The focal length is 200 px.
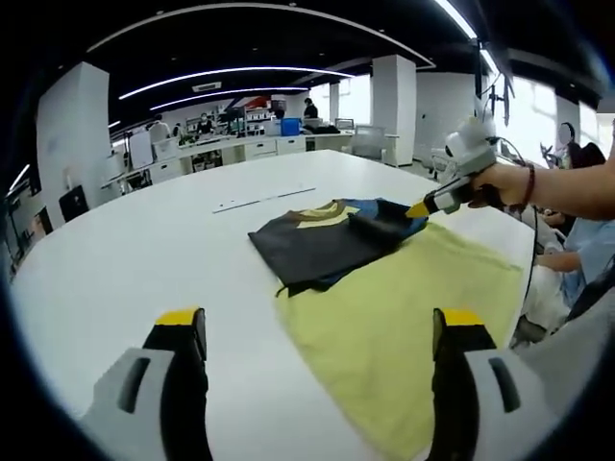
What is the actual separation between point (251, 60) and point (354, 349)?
577.7 cm

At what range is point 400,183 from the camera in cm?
63.0

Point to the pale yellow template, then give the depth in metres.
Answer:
(404, 307), 0.214 metres

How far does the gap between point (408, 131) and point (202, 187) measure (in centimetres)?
459.1

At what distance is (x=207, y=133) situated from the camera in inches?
179.96

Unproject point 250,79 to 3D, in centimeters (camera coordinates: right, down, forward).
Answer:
(-216.1, -479.9, 509.9)

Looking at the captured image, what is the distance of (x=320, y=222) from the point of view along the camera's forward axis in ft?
1.308

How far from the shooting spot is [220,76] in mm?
4190

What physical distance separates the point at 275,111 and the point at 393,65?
9.855 feet

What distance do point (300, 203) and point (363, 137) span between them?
270.2cm

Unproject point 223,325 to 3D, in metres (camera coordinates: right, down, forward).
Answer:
(-0.107, 0.114, 0.195)

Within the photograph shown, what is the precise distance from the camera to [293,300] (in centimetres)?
23.1

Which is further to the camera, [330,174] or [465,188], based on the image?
[330,174]

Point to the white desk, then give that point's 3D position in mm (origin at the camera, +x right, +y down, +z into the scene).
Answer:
[144,259], at (-336, 66, 286)

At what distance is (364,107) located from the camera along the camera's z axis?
4790 mm

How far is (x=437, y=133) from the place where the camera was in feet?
12.819

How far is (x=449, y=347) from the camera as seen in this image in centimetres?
6.5

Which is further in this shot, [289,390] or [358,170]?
[358,170]

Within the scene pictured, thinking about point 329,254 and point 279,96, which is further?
point 279,96
